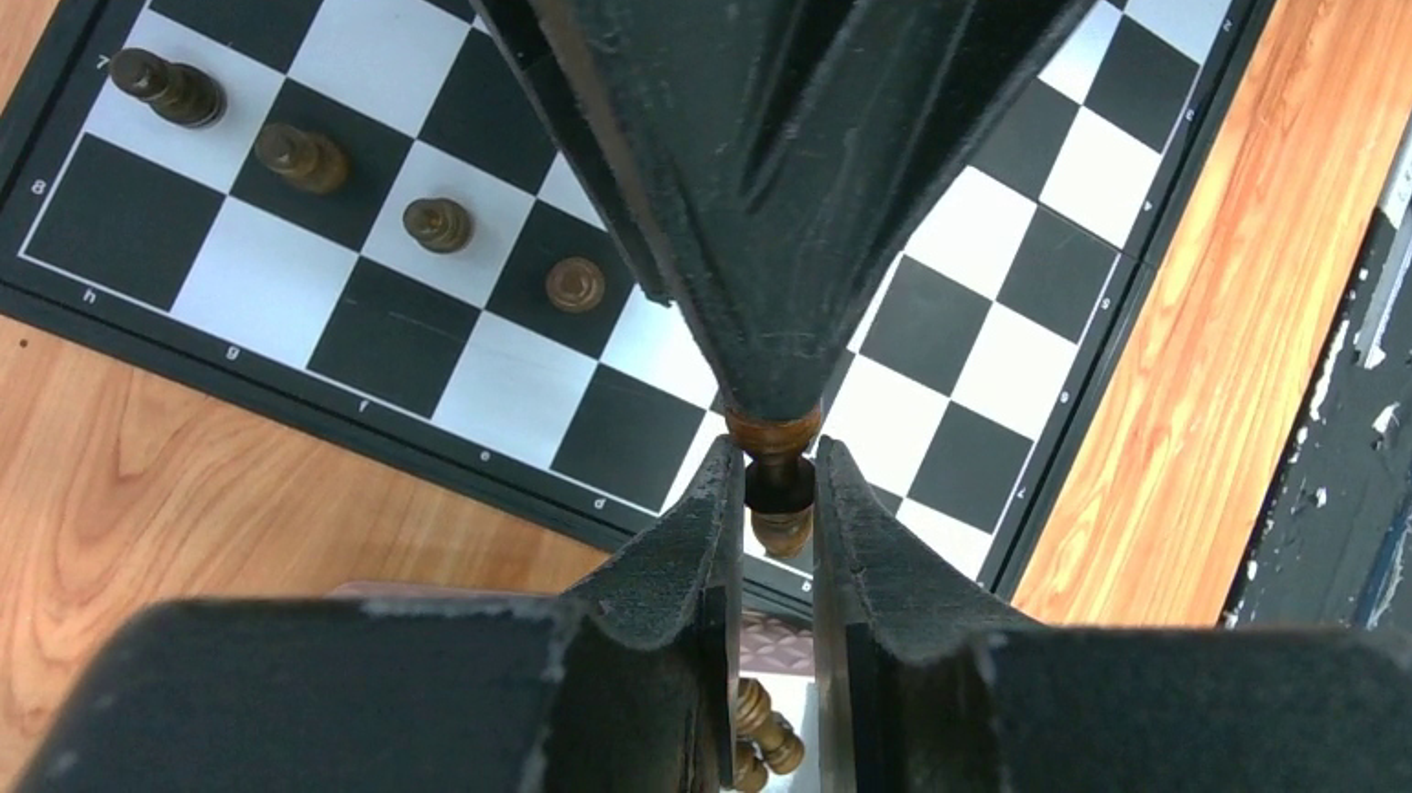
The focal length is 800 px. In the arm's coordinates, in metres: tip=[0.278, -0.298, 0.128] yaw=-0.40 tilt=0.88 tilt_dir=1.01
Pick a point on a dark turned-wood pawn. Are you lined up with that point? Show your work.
Dark turned-wood pawn: pixel (169, 86)
Spot straight below the gripper: (726, 411)
Gap right in the image ≈ -0.137 m
Gap up in the image ≈ 0.081 m
Image right, in the arm's axes = (cos(yaw), sin(yaw)) = (cos(-0.40), sin(-0.40)) = (0.921, -0.389)
Image up, in the arm's axes = (-sin(yaw), cos(yaw)) = (0.389, 0.921)
Move = gap right × image right + gap up × image up = -0.137 × (0.921, -0.389) + 0.081 × (0.389, 0.921) = (-0.095, 0.128) m
Target = tip + move = (0.278, -0.298) + (-0.095, 0.128) = (0.183, -0.170) m
Length of the move = √((-0.095)² + 0.128²) = 0.159 m
Lined up (within 0.02 m)? 0.159 ≥ 0.02, so no
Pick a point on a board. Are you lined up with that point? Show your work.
Board: pixel (260, 288)
Spot straight below the gripper: (726, 411)
Gap right in the image ≈ -0.128 m
Gap up in the image ≈ 0.035 m
Image right, in the arm's axes = (cos(yaw), sin(yaw)) = (cos(-0.40), sin(-0.40)) = (0.921, -0.389)
Image up, in the arm's axes = (-sin(yaw), cos(yaw)) = (0.389, 0.921)
Move = gap right × image right + gap up × image up = -0.128 × (0.921, -0.389) + 0.035 × (0.389, 0.921) = (-0.104, 0.082) m
Target = tip + move = (0.278, -0.298) + (-0.104, 0.082) = (0.174, -0.216) m
Length of the move = √((-0.104)² + 0.082²) = 0.132 m
Lined up (within 0.02 m)? 0.132 ≥ 0.02, so no
